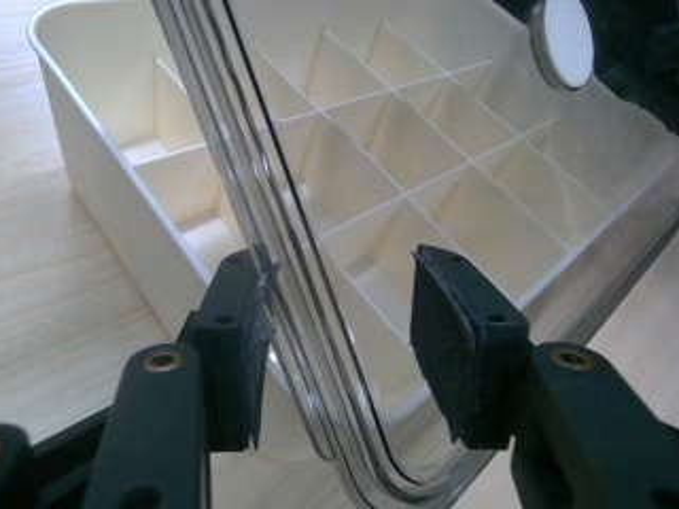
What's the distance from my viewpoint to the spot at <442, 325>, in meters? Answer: 0.087 m
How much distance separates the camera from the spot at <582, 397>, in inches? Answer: 2.6 in
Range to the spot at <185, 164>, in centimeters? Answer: 19.2 cm
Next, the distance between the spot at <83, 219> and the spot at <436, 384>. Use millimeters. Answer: 184 mm
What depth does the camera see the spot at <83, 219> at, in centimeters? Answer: 20.5 cm
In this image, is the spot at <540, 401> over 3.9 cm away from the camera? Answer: yes
